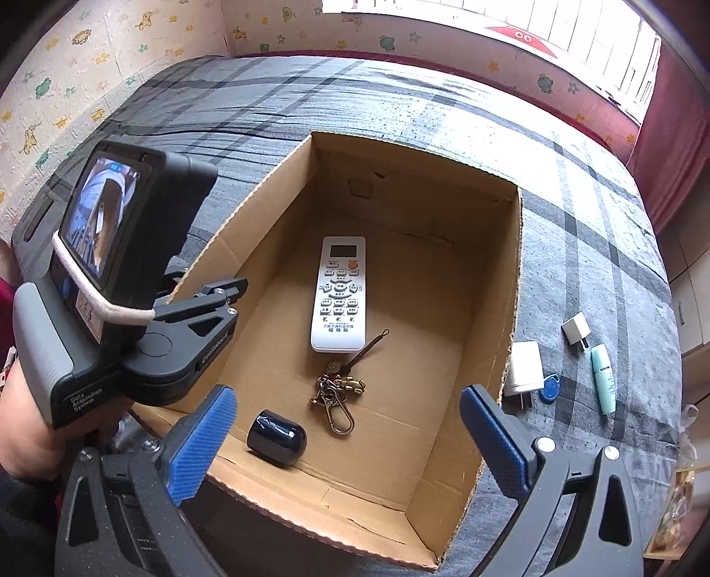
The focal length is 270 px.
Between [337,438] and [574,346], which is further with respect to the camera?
[574,346]

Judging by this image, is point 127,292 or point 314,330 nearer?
point 127,292

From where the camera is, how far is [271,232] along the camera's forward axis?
0.245m

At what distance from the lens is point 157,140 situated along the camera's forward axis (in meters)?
0.478

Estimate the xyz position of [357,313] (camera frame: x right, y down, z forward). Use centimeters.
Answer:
(0.7, 0.4, 24.5)

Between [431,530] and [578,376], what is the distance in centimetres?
25.1

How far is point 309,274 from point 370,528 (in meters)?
0.245

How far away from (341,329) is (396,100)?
56.7cm

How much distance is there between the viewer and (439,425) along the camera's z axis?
220 millimetres

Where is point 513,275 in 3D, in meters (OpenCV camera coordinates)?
(0.114, -0.023, 0.166)

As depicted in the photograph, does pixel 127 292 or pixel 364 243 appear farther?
pixel 364 243

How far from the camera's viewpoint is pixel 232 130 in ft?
1.493

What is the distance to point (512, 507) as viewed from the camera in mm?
175

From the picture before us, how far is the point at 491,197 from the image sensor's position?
222mm

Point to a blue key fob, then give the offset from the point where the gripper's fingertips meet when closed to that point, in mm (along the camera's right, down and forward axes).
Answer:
(550, 386), offset (215, 48, 98)

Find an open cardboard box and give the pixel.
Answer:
(502, 284)

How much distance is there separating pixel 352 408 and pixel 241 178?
1.223 feet

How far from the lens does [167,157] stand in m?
0.067

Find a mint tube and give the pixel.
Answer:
(605, 377)

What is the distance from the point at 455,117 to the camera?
459 millimetres

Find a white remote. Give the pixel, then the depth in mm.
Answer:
(340, 294), 254 mm
